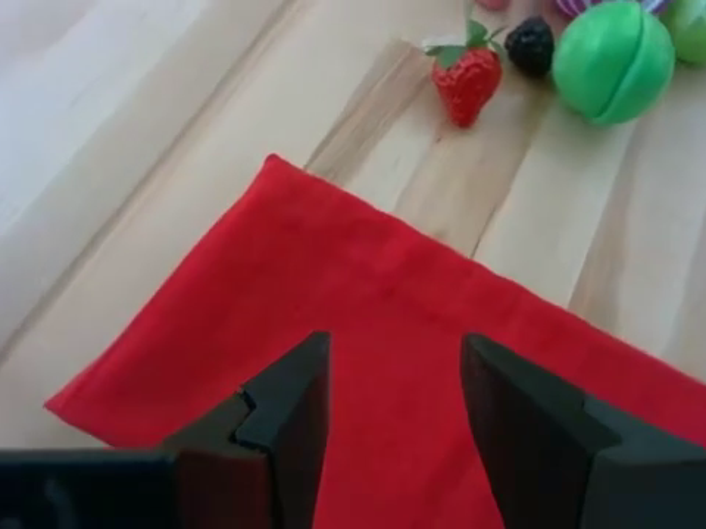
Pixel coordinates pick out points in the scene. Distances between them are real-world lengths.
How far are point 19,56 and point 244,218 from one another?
0.484 ft

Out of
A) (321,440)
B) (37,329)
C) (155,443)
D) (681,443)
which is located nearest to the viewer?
(681,443)

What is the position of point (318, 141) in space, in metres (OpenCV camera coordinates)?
(-0.017, -0.059, 0.232)

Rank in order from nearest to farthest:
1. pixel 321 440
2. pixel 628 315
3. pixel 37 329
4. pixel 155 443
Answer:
pixel 321 440 < pixel 155 443 < pixel 37 329 < pixel 628 315

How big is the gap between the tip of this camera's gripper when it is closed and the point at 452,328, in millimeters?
95

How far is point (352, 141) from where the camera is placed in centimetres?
23.3

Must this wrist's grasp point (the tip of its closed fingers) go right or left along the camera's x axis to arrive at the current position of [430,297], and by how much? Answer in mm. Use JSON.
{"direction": "right", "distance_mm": 22}

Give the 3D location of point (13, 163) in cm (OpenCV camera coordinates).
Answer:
(-15.2, -4.5, 21.2)

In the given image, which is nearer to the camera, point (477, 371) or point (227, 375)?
point (477, 371)

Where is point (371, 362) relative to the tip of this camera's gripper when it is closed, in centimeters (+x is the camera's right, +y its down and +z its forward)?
(-0.3, 1.9, 8.1)

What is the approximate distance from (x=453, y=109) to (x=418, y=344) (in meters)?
0.120

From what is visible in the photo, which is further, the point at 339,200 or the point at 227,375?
the point at 339,200

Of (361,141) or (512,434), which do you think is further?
(361,141)

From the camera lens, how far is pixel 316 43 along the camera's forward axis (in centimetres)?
25.1

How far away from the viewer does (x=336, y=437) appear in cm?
18.0

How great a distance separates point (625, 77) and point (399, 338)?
0.157 metres

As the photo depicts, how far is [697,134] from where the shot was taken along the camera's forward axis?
258 millimetres

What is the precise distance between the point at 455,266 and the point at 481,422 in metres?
0.121

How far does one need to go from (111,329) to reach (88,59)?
0.453ft

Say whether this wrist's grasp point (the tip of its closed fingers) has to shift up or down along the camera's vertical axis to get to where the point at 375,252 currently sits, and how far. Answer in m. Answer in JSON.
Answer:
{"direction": "up", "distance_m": 0.026}

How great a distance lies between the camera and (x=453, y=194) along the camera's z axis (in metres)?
0.229

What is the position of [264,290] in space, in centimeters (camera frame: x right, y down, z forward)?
(-3.6, 1.0, 19.1)

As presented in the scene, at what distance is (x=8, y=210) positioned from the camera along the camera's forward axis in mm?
205

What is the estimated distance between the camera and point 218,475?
0.042 m

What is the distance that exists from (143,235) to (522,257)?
0.563ft

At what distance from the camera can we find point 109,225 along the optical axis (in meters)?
0.207

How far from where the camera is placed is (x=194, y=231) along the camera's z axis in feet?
0.691
